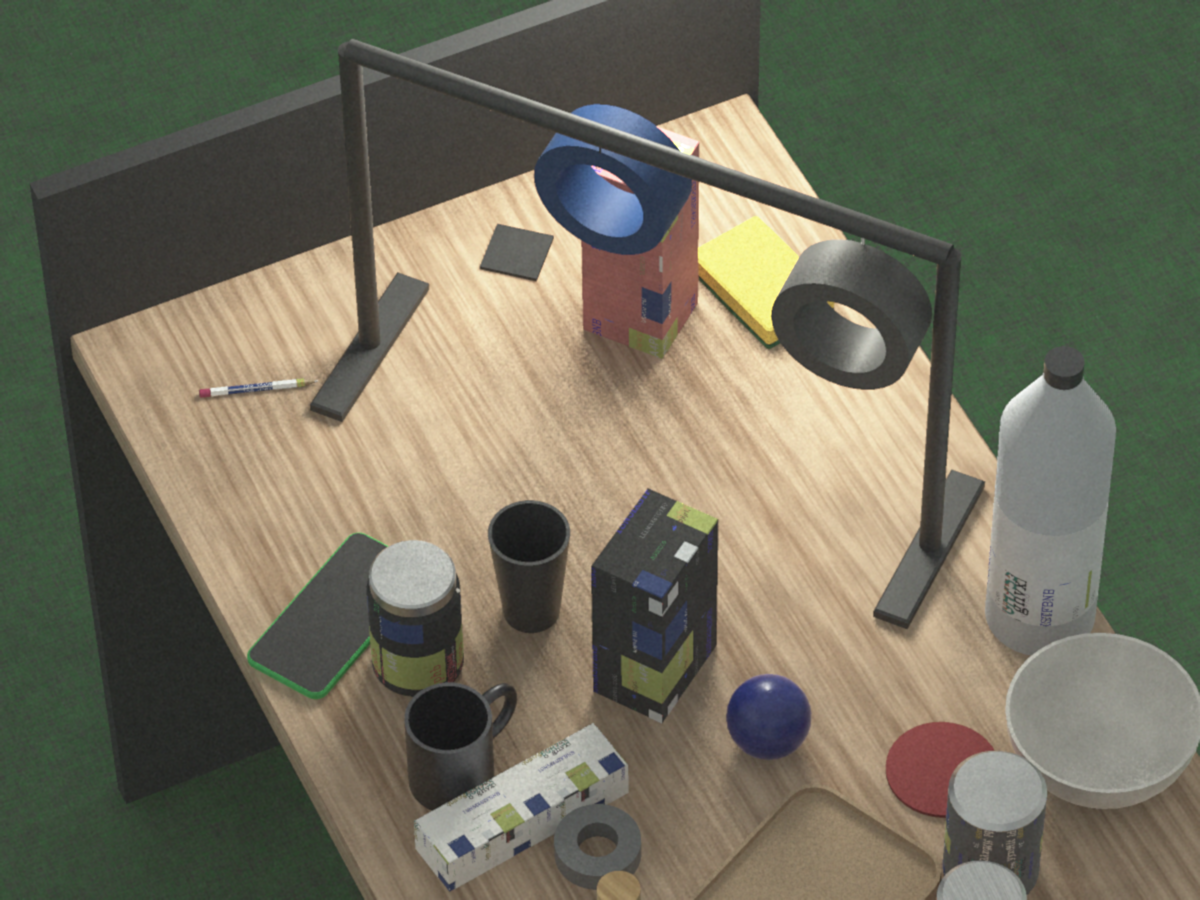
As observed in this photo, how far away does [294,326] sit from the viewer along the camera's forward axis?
4174 millimetres

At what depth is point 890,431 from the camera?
4096 mm

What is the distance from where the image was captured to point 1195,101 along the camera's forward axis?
5245 mm

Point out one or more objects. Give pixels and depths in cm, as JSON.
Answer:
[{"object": "sponge", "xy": [748, 274], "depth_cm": 417.1}, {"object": "jar", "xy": [414, 617], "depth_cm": 385.0}]

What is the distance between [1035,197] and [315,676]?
147.0 centimetres

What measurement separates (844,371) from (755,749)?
0.302 meters

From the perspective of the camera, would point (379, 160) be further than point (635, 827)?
Yes

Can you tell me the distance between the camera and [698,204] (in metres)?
4.087

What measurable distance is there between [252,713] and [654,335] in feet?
2.442

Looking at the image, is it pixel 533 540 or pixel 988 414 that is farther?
pixel 988 414

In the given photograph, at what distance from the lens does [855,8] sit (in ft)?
17.506

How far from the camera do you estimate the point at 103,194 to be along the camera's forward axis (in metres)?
4.060

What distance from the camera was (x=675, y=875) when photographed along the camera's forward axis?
382.1cm

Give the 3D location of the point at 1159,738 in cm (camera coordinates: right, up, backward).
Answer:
(43.6, -22.5, -388.3)

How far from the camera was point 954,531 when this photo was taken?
4.014 metres

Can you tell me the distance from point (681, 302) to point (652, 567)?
39.9 cm

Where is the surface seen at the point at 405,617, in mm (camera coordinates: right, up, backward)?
(-150, -129, -3850)

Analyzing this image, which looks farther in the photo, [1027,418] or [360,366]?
[360,366]
